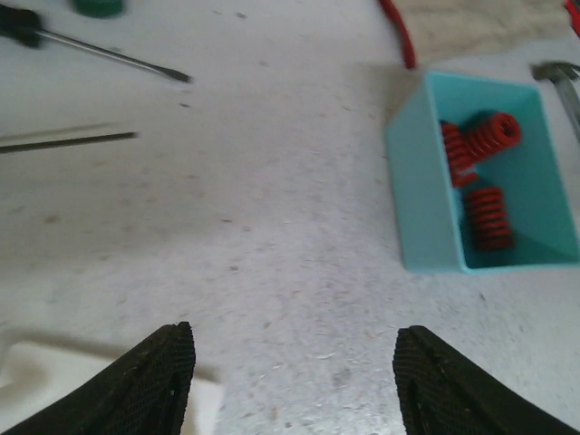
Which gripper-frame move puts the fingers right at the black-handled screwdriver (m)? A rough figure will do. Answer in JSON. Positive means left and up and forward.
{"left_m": 0.18, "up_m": 0.09, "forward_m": 0.19}
